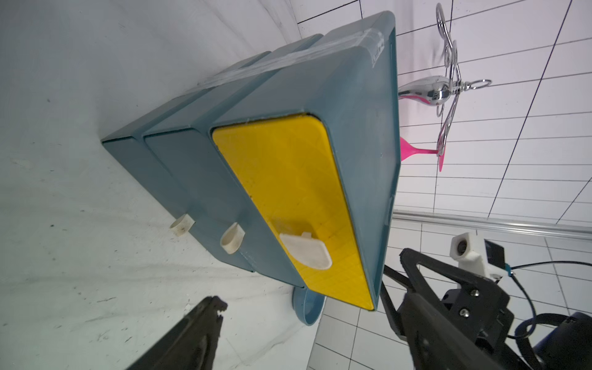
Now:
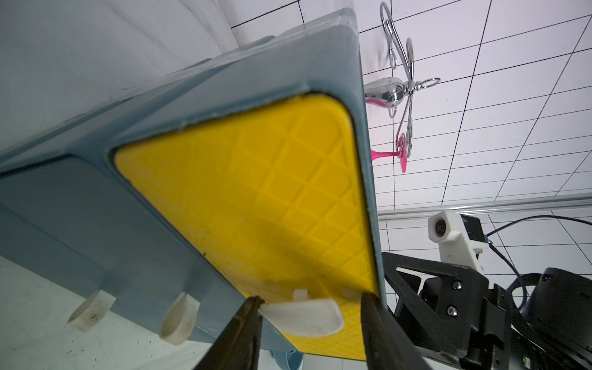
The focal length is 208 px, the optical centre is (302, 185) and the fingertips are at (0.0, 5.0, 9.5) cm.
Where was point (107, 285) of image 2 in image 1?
[191, 211]
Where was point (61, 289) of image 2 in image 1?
[164, 210]
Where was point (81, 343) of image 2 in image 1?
[174, 241]
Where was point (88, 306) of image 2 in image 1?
[180, 221]
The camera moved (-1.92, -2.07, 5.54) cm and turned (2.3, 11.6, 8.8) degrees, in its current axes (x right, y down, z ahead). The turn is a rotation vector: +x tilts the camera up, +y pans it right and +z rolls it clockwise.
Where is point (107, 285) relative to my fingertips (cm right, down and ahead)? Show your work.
In image 1: (191, 211)
Lens distortion: small, but non-square pixels can throw off triangulation
Depth ≈ 13.5 cm
Right of the camera ≈ -12.8 cm
Down from the camera ≈ 6.1 cm
From the fingertips = (right, down, depth) - fingertips = (-12.8, 6.1, 13.5) - (0.0, 5.0, 9.5) = (-12.8, 1.1, 4.0) cm
Would the fingertips close on that exact spot? no
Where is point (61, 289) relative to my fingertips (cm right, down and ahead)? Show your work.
In image 1: (164, 210)
Lens distortion: small, but non-square pixels can throw off triangulation
Depth ≈ 15.2 cm
Right of the camera ≈ -17.8 cm
Down from the camera ≈ 7.1 cm
From the fingertips = (right, down, depth) - fingertips = (-17.8, 7.1, 15.2) - (0.0, 5.0, 9.5) = (-17.8, 2.1, 5.7) cm
Would the fingertips close on that exact spot? no
